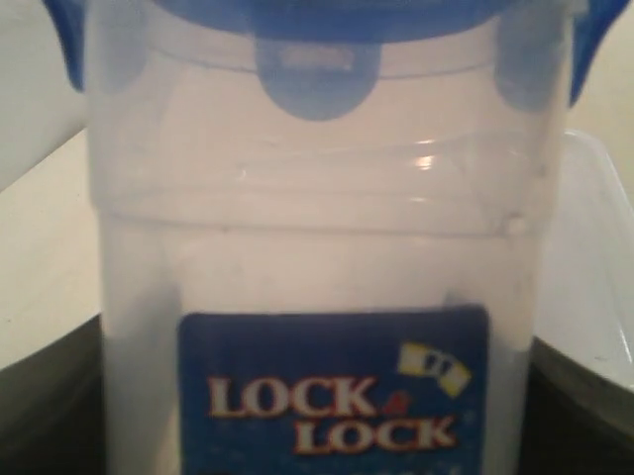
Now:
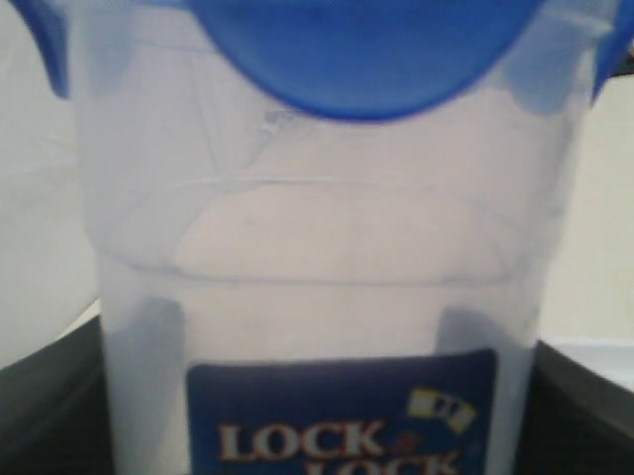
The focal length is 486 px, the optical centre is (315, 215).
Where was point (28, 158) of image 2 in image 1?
out of view
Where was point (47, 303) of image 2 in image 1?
out of view
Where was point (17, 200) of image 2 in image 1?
out of view
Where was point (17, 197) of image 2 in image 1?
out of view
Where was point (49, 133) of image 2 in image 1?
out of view
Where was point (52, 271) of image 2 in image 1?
out of view
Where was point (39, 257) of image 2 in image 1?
out of view
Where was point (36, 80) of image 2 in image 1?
out of view
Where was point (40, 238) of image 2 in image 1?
out of view
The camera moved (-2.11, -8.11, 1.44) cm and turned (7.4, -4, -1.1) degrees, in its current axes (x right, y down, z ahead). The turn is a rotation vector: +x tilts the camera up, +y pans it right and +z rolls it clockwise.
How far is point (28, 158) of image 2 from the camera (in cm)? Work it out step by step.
In image 1: out of view, so can't triangulate
Depth ≈ 44.8 cm
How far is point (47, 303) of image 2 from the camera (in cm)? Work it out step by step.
In image 1: out of view, so can't triangulate
Depth ≈ 45.5 cm
